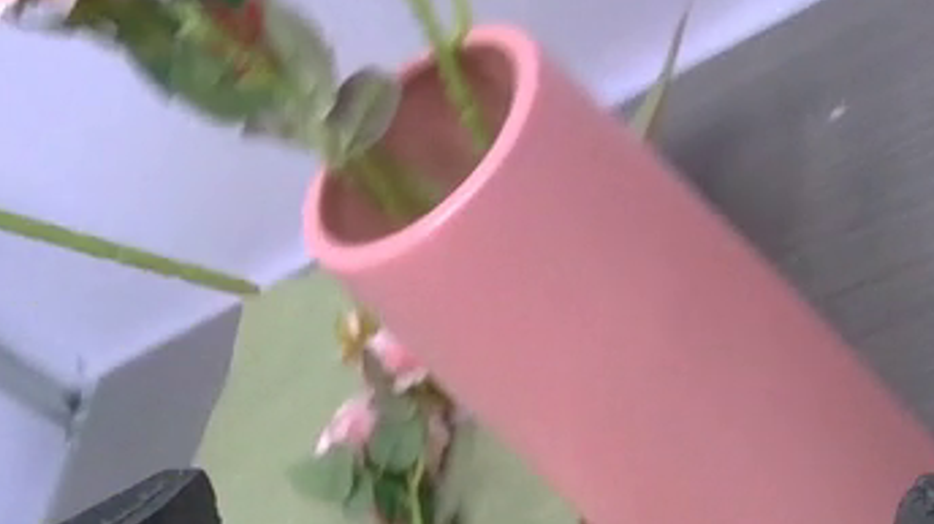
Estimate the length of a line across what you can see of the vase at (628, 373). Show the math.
True size ≈ 9.9 cm
Endpoints: (537, 470), (751, 246)
Size in the image = sqrt((751 - 537)^2 + (470 - 246)^2) = 310 px
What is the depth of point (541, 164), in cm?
31.0
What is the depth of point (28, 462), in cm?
107.3
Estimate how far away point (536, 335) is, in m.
0.331
